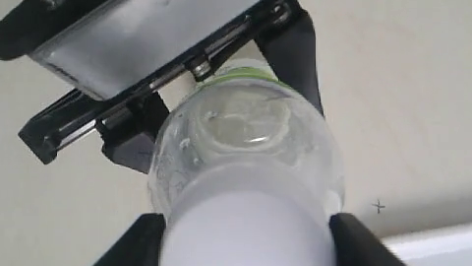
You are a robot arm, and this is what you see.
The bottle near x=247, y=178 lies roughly 0.023 meters from the fingertips.
